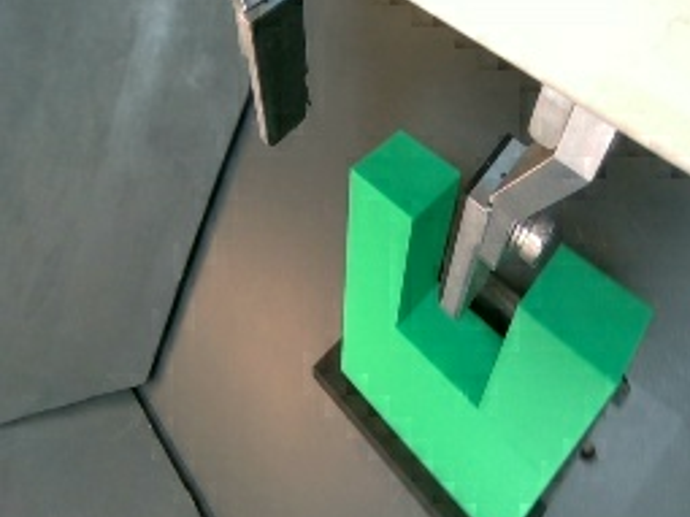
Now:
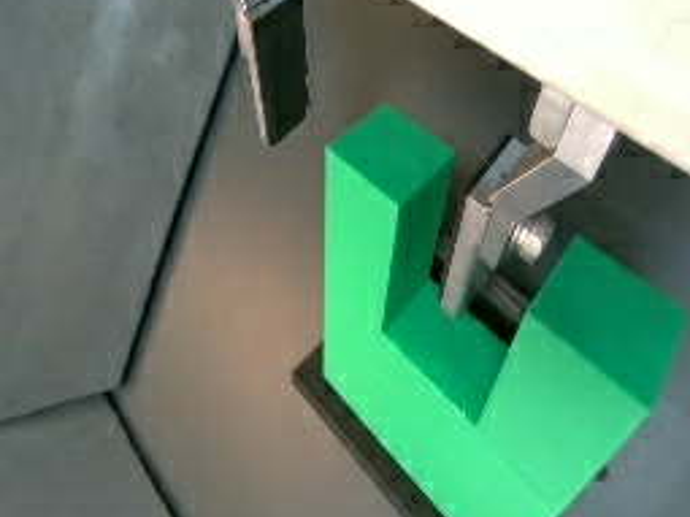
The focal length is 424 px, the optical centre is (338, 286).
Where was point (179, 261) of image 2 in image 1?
[205, 266]
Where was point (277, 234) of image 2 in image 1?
[297, 242]
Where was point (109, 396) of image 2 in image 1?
[137, 392]
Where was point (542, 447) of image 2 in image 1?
[533, 423]
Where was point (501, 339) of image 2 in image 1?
[499, 333]
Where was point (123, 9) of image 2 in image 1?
[159, 37]
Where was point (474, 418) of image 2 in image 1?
[476, 401]
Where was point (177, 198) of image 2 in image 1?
[203, 208]
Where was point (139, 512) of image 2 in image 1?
[165, 499]
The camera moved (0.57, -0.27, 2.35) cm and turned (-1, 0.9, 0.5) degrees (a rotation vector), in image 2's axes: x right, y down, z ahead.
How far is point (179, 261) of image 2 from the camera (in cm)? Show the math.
Same point in image 1: (205, 266)
Lens distortion: small
With the camera's turn undone = (205, 266) rotated by (1, -0.9, -0.5) degrees = (197, 260)
Disparity in x = 197 - 179 = 18 px
Pixels from centre = 197 - 338 = -141 px
Depth = (focal length × move right - pixels from centre × move ahead) / disparity = (424 × 0.57 - (-141) × 2.35) / 18 = (241.68 - (-331.35)) / 18 = 573.03 / 18 = 31.8 cm
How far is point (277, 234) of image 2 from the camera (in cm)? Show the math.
Same point in image 1: (297, 242)
Lens distortion: small, but non-square pixels can throw off triangulation
Depth ≈ 26.4 cm
